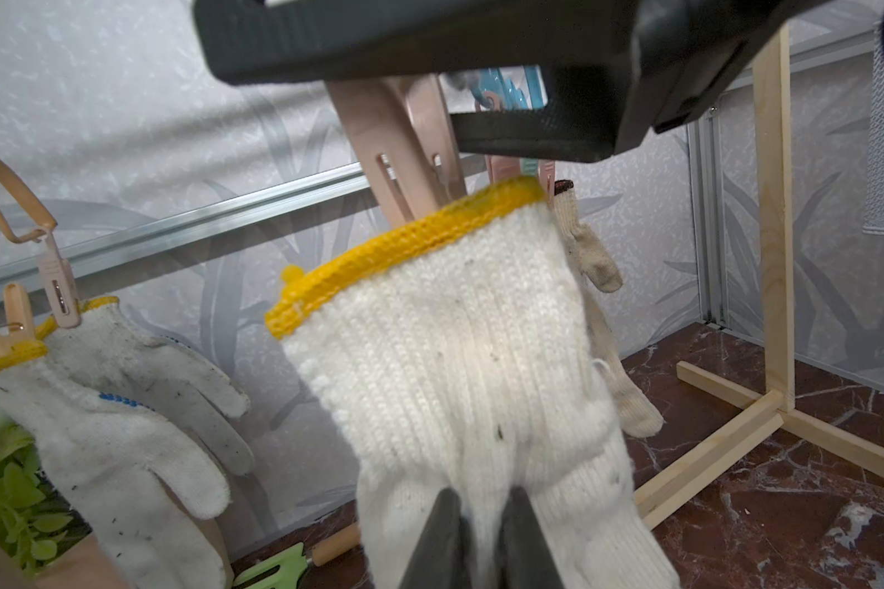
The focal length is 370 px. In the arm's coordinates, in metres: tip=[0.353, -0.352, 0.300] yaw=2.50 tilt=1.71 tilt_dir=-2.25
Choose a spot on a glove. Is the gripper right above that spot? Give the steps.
Glove: at (458, 367)
Where the gripper would land: (483, 506)
Error right in the picture ≈ 0.002 m
Error up in the picture ≈ 0.009 m
Picture right, in the arm's axes = (cos(yaw), sin(yaw)) = (cos(2.50), sin(2.50)) = (-0.801, 0.598)
Picture up, in the arm's axes = (-sin(yaw), cos(yaw)) = (-0.598, -0.801)
Move = error right · picture right + error up · picture up = 0.002 · (-0.801, 0.598) + 0.009 · (-0.598, -0.801) = (-0.007, -0.006) m
Target = tip + move = (0.353, -0.352) + (-0.007, -0.006) = (0.346, -0.358) m
Length of the move = √((-0.007)² + (-0.006)²) = 0.009 m
Lined up (within 0.02 m)? 0.009 < 0.02, so yes
